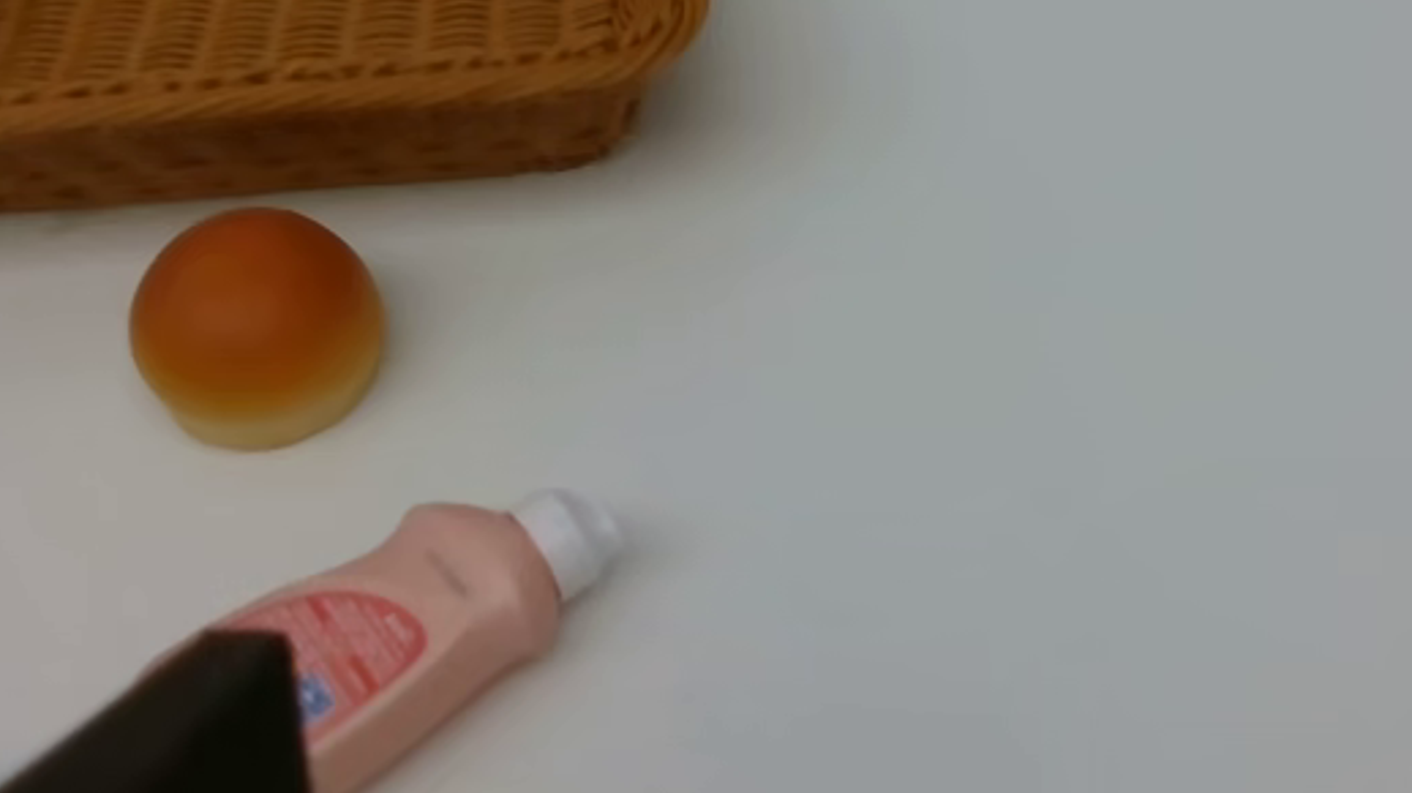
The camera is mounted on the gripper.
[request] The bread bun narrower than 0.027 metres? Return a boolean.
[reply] false
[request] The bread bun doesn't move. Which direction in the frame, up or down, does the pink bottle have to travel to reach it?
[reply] up
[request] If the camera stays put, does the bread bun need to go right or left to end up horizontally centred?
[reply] right
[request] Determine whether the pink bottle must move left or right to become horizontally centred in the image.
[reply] right
